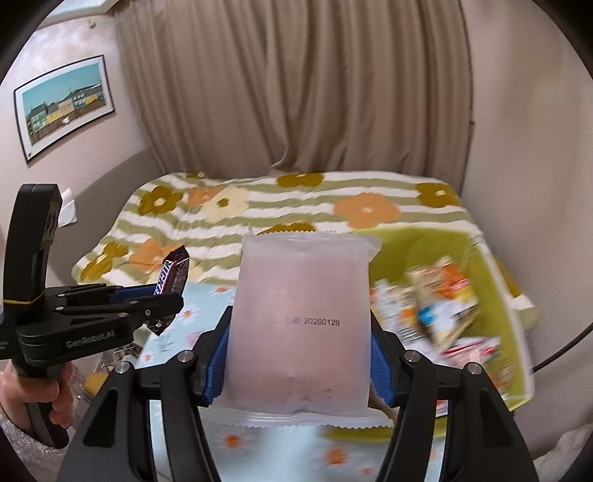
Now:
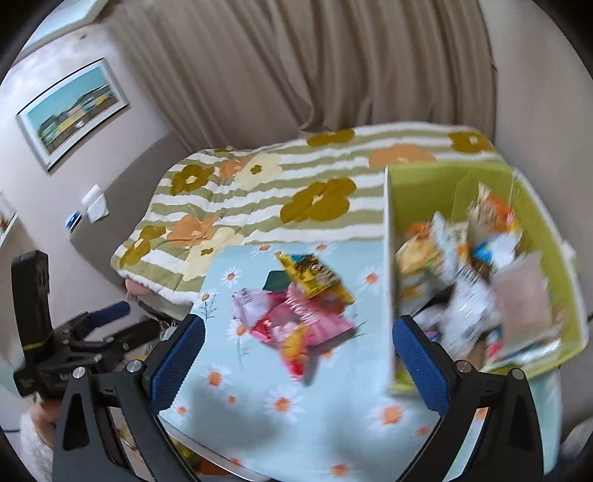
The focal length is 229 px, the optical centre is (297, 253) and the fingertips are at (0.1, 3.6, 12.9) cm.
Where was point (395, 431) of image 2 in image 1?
[341, 470]
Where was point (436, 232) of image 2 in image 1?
[381, 296]
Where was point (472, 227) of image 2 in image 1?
[419, 292]
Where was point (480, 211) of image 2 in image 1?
[424, 274]
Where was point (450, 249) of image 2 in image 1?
[394, 312]
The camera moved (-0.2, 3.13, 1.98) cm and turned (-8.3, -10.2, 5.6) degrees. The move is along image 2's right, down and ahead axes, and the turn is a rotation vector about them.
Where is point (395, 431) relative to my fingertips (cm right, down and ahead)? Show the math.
Same point in image 1: (341, 470)
Lens distortion: too large to triangulate
Depth ~ 21.2 cm
Right of the camera ~ 13.0 cm
Down from the camera ~ 23.5 cm
Offset = (right, down, depth) - fingertips = (13.0, 23.5, 21.2) - (0.1, 3.6, 12.9) = (12.9, 19.9, 8.3) cm
Between the fingers? no
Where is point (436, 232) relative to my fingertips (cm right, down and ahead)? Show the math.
Same point in image 1: (381, 296)
Lens distortion: too large to triangulate
Depth ~ 22.9 cm
Right of the camera ~ 16.2 cm
Down from the camera ~ -2.4 cm
Offset = (right, down, depth) - fingertips = (16.2, -2.4, 22.9) - (0.1, 3.6, 12.9) = (16.1, -6.0, 10.0) cm
Between the fingers? no
